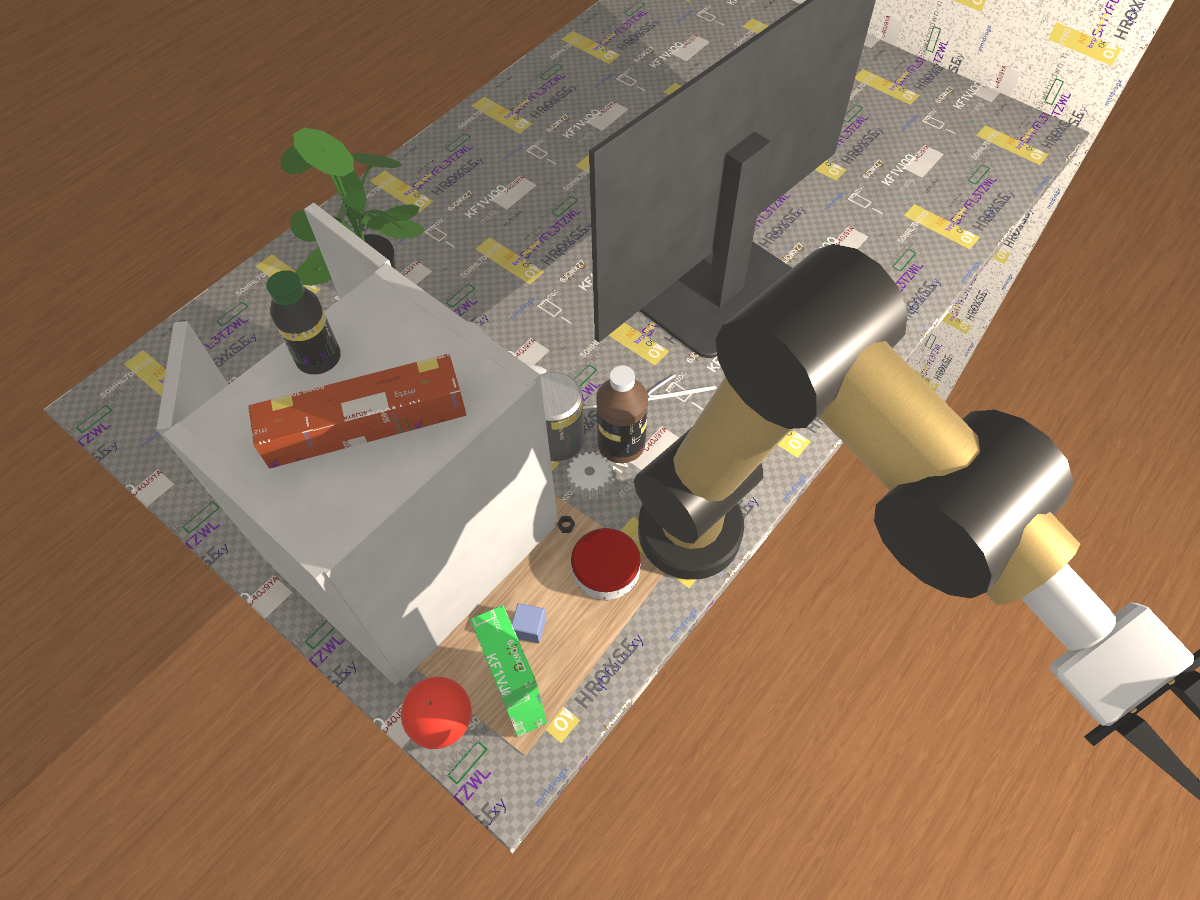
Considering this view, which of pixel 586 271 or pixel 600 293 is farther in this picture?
pixel 586 271

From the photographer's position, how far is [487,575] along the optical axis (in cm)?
106.0

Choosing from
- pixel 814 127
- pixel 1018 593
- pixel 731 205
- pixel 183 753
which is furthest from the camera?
pixel 183 753

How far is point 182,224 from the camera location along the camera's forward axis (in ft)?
8.583

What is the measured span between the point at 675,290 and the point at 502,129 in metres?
0.469

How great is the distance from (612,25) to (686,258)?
737 mm

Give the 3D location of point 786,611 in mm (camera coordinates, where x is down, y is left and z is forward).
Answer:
(359, -415, 1979)

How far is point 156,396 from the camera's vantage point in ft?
4.135

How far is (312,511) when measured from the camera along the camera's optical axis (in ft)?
2.623

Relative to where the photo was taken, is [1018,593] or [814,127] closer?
[1018,593]

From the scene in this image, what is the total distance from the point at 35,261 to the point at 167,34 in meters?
1.053

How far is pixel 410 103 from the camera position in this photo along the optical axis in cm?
287.9

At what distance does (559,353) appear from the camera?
4.229 ft

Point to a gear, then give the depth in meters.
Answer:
(596, 474), 1.159 meters

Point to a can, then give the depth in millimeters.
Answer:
[605,563], 1080 millimeters

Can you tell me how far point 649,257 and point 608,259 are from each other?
0.089 metres

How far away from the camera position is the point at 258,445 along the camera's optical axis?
78.8 cm

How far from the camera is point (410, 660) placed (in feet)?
3.368

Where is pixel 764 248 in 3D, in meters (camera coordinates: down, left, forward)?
(-0.314, -0.256, 1.388)
